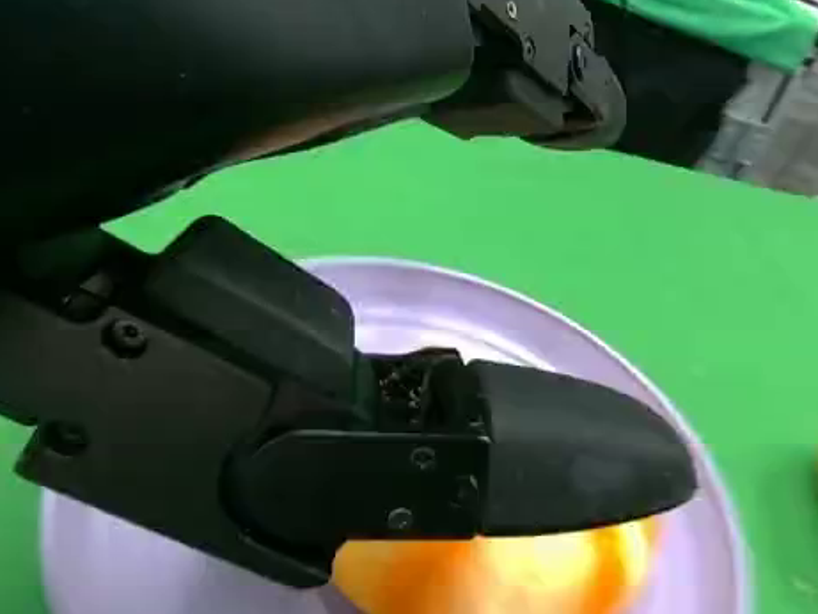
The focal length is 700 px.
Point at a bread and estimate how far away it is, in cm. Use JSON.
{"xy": [474, 600], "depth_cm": 16.4}
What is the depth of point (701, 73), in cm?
87.4
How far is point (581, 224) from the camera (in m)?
0.415
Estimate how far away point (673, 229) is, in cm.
44.7
